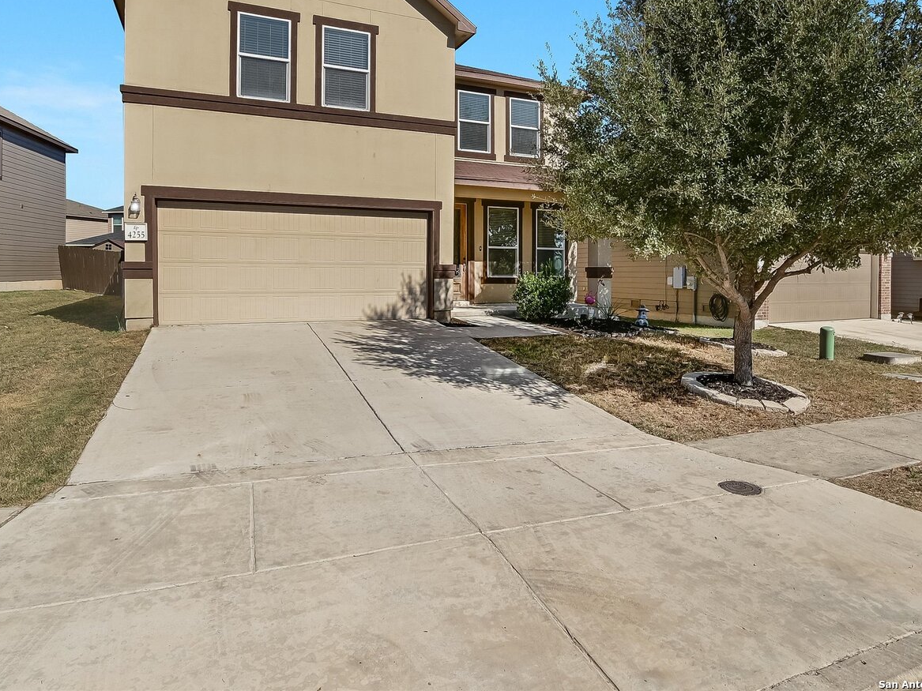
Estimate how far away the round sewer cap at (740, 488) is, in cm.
523.4
